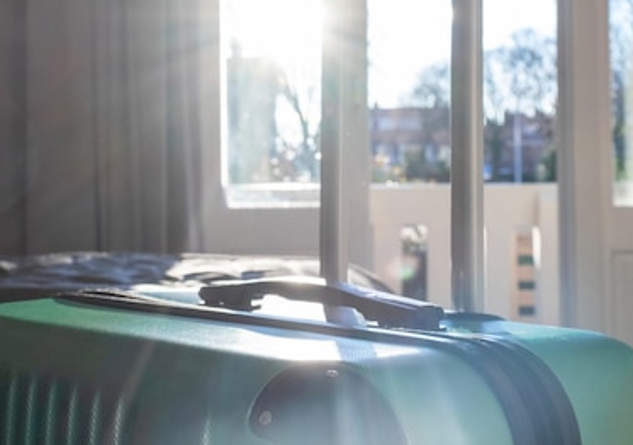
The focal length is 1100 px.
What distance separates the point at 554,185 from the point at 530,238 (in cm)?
28

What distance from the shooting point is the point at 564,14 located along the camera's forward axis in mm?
3350

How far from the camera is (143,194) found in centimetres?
322

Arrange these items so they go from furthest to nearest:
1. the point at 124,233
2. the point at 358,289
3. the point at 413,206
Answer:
the point at 413,206 > the point at 124,233 > the point at 358,289

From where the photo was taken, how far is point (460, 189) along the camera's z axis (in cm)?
93

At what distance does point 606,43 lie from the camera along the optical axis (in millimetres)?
3337

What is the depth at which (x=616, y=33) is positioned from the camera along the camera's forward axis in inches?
133

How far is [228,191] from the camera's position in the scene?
138 inches

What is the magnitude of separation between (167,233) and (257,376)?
8.37ft

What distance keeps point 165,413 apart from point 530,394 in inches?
9.5

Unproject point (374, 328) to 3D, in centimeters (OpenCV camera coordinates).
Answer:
(4, 7, 78)

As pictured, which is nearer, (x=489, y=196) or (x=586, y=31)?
(x=586, y=31)

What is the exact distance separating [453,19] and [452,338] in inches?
12.8

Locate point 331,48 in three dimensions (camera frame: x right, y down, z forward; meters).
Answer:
(0.01, -0.17, 1.05)

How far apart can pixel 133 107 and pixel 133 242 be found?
1.27ft

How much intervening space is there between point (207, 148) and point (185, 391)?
8.96 ft

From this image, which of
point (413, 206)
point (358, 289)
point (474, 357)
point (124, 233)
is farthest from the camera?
point (413, 206)

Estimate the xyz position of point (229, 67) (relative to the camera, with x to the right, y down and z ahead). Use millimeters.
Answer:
(-276, -495, 3505)

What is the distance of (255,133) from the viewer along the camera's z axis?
11.6 ft

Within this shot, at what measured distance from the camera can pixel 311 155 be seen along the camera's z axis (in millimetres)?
3566

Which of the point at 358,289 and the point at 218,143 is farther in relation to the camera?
the point at 218,143

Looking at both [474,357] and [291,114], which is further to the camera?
[291,114]

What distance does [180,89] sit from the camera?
10.5 ft
